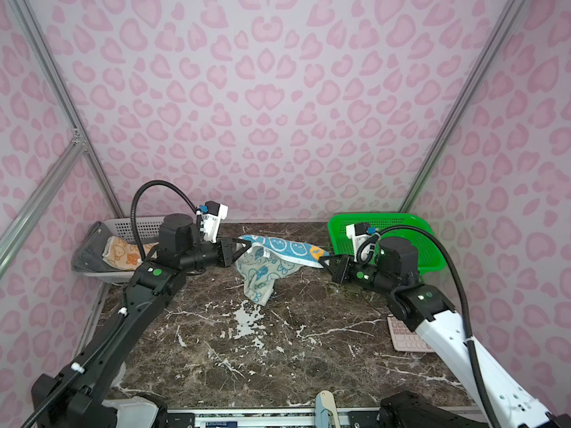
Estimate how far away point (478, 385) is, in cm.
41.1
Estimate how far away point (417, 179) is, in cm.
109.0
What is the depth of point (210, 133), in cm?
97.3
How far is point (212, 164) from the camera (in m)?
1.063
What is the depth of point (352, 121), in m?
0.950
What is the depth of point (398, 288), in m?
0.545
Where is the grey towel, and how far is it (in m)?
(89, 256), 0.948 m
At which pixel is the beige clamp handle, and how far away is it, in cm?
(327, 400), 76.4 cm
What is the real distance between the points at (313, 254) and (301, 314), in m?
0.292
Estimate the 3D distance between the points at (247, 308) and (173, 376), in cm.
30.5
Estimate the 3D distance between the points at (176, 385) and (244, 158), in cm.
77.7
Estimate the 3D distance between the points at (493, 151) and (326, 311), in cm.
65.9
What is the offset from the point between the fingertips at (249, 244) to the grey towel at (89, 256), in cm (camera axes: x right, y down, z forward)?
-52.6, 4.0, 24.5
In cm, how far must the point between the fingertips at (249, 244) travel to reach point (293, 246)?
11.3
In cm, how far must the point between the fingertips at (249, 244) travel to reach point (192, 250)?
15.5
